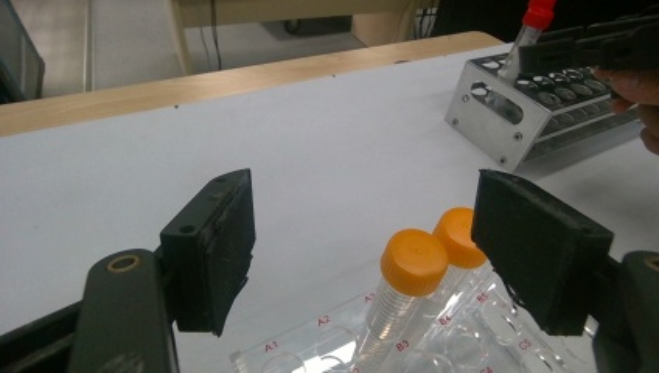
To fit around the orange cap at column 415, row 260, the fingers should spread 2.0 cm.
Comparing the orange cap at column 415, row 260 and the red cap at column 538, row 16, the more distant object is the red cap.
